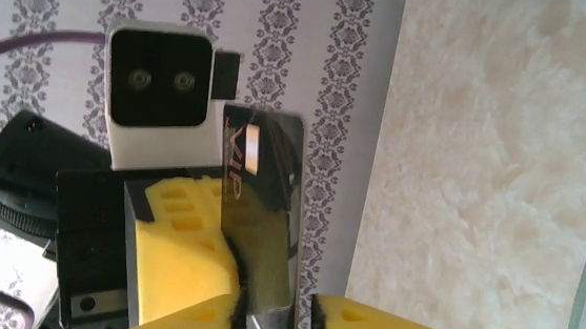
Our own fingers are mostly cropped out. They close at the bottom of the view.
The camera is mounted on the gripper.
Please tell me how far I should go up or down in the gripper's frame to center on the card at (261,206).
Shift 0.020 m up.
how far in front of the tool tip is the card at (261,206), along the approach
The card at (261,206): 0.014 m.
